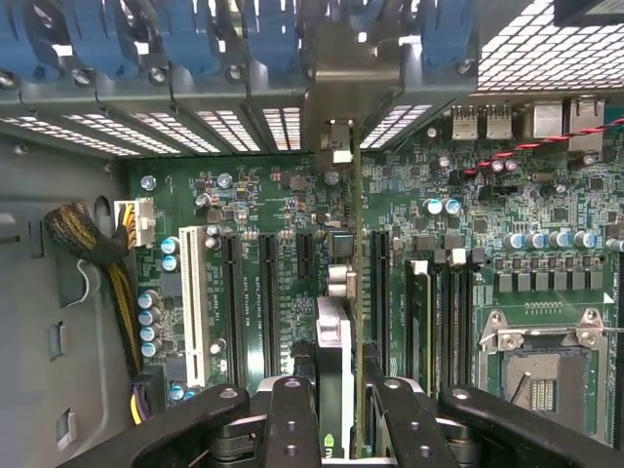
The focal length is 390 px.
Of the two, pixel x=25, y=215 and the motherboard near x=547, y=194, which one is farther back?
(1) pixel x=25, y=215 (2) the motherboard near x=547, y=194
(2) the motherboard near x=547, y=194
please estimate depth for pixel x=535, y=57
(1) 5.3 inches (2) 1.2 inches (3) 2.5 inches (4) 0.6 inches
(1) 5.3 inches
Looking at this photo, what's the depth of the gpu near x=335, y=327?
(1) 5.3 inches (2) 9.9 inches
(1) 5.3 inches
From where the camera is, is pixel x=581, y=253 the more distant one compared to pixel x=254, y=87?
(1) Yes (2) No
(1) Yes
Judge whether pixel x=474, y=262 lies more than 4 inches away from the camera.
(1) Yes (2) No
(1) Yes
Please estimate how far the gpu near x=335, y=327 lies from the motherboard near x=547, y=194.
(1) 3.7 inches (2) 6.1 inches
(2) 6.1 inches
